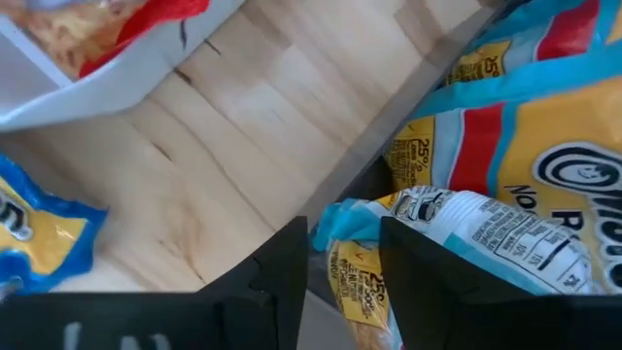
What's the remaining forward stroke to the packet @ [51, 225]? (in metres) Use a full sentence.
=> The forward offset of the packet @ [51, 225] from the gripper's fingertips along the gripper's axis is 0.022 metres.
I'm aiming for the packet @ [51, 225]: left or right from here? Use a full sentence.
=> To grasp the packet @ [51, 225], the jaws have to slide left.
